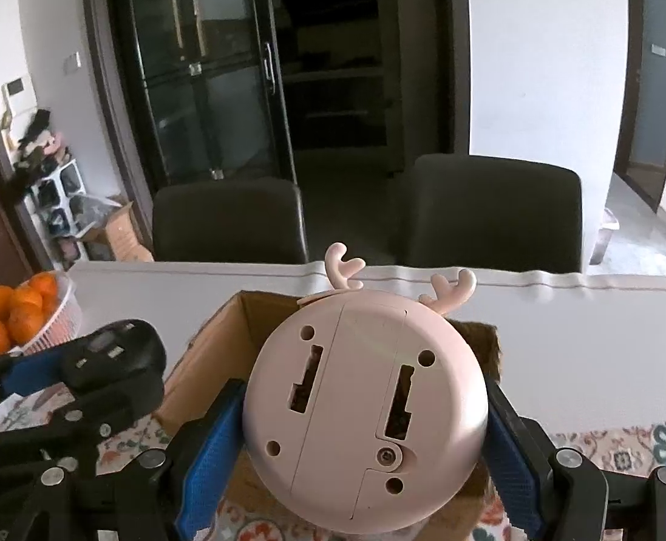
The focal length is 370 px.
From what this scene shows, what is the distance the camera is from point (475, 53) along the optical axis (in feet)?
3.41

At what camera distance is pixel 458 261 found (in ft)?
2.40

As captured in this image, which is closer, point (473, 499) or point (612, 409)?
point (473, 499)

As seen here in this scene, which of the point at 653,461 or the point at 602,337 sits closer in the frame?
the point at 653,461

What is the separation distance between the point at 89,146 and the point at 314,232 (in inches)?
54.26

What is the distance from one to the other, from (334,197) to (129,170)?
1.39m

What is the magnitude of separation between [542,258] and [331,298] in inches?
27.65

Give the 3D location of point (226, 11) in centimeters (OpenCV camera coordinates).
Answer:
(-44.4, -103.9, 120.0)

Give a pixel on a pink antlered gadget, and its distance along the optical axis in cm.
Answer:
(363, 407), 9.0 cm

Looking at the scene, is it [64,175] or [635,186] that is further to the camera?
[635,186]

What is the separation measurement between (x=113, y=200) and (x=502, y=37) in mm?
1878

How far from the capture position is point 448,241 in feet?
2.40

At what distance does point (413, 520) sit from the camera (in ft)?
0.26

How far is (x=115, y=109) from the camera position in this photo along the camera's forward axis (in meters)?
1.43

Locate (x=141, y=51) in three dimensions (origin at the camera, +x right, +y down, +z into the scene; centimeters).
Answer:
(-88.8, -100.1, 133.2)

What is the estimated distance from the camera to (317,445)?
0.09m

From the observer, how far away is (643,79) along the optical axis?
2.19m

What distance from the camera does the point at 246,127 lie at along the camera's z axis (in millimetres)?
1499
